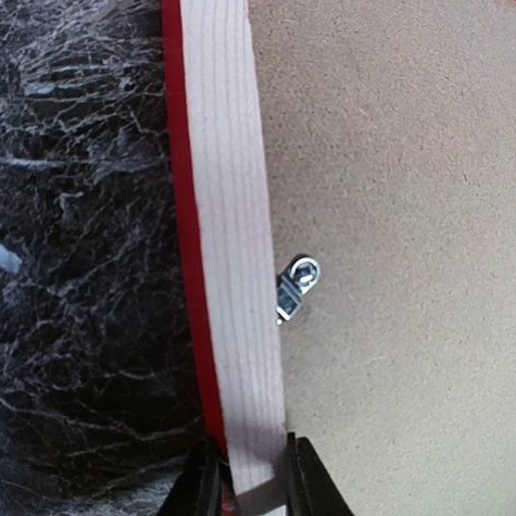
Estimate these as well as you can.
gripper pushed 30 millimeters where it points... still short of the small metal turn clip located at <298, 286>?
No.
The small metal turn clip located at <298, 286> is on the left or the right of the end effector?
Right.
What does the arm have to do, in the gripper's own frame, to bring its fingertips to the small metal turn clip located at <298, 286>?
Right: 11 millimeters, up: 42 millimeters, forward: 19 millimeters.
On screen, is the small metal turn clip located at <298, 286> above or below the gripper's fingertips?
Above.
